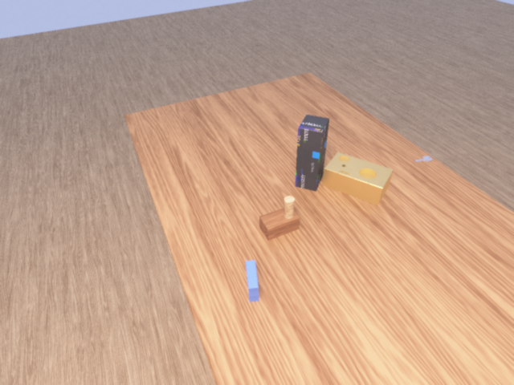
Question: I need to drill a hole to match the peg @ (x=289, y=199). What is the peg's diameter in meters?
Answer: approx. 0.019 meters

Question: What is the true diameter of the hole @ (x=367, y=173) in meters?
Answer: approx. 0.035 meters

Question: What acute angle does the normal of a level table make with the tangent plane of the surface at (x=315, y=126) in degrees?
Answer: approx. 89 deg

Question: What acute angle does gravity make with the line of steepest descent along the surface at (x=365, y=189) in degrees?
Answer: approx. 0 deg

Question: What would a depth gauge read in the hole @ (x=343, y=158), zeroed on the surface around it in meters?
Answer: approx. 0.006 meters

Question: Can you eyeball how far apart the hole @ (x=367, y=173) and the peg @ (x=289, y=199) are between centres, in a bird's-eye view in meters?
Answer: approx. 0.196 meters

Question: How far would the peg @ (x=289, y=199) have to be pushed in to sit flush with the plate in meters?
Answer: approx. 0.041 meters

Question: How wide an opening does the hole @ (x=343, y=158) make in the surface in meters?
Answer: approx. 0.023 meters

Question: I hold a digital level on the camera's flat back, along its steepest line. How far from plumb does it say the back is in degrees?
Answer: approx. 42 deg

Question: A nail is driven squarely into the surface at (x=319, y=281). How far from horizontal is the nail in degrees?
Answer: approx. 90 deg

